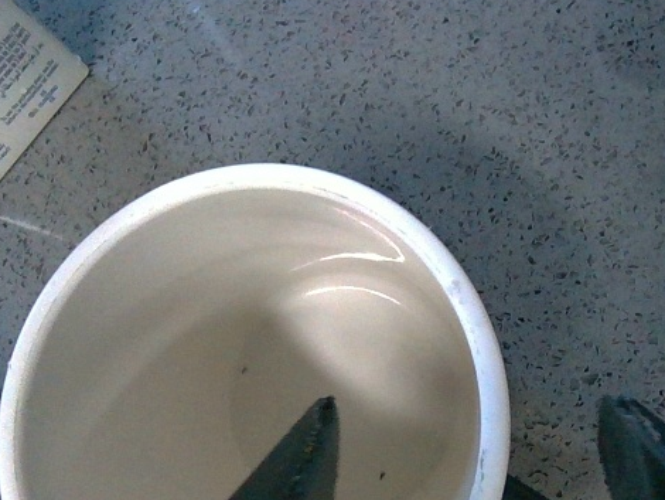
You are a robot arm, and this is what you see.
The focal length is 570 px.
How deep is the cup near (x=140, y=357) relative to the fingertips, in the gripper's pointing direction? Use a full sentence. Along where the gripper points, the separation between its tips and the cup near (x=140, y=357) is 3.2cm.
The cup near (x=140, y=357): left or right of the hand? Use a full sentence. Compared with the jaws, the cup near (x=140, y=357) is off to the left.
